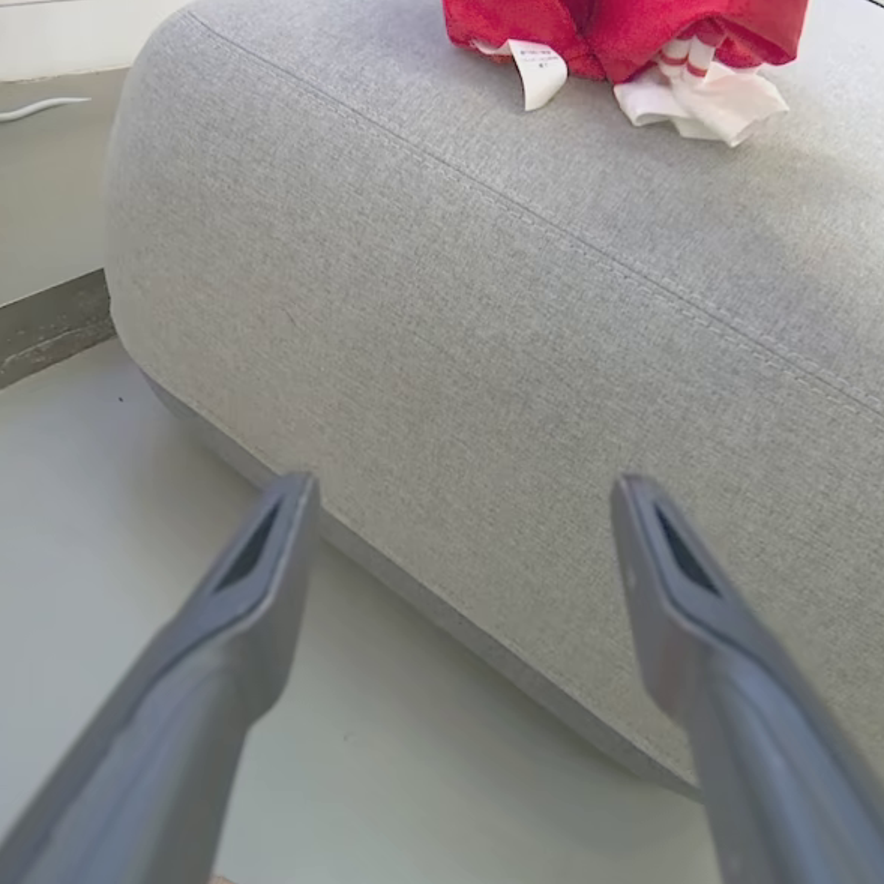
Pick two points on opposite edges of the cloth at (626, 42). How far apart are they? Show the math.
Real size ≈ 15.2 cm
Endpoints: (455, 42), (797, 42)
Size in pixels = 797 − 455 = 342 px
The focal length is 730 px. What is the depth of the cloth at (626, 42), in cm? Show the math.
Depth = focal length × real size / size in pixels = 730 × 15.2 / 342 = 32.4 cm
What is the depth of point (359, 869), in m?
0.408
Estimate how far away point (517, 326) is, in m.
0.315
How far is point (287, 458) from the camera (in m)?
0.433
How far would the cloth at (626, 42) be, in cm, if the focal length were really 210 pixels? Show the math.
Depth = focal length × real size / size in pixels = 210 × 15.2 / 342 = 9.3 cm
